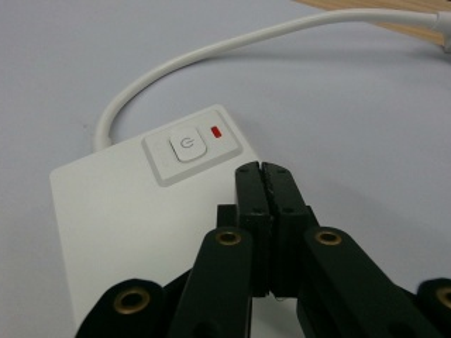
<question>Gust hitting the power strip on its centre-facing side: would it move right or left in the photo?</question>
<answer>left</answer>
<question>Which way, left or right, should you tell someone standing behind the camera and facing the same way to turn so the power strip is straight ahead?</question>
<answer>left</answer>
